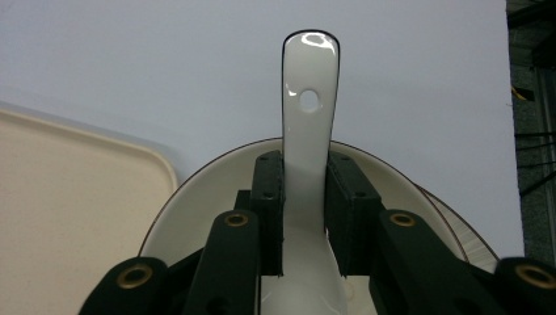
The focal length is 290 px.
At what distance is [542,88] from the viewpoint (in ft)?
3.381

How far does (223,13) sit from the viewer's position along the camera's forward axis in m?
0.249

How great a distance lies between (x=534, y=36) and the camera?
1.135 meters

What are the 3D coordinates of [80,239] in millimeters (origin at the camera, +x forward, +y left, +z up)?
(165, 115, -48)

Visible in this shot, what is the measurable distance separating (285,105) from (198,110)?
13.1cm

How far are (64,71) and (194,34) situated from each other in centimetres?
10.5

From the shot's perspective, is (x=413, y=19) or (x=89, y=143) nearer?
(x=89, y=143)

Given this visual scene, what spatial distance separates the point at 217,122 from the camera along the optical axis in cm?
20.1

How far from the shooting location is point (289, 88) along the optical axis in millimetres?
89

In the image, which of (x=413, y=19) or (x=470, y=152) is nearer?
(x=470, y=152)

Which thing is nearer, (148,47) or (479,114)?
(479,114)

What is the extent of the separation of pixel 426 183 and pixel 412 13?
15.9 centimetres

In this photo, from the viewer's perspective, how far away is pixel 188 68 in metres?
0.222

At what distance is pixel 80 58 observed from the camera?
0.227m

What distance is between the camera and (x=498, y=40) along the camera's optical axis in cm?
23.7

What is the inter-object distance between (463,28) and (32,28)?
368 mm

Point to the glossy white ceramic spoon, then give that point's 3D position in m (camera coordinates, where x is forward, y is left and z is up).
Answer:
(308,124), at (0.090, -0.010, 0.010)

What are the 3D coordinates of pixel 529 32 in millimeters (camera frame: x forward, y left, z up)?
(1143, -1014, 504)
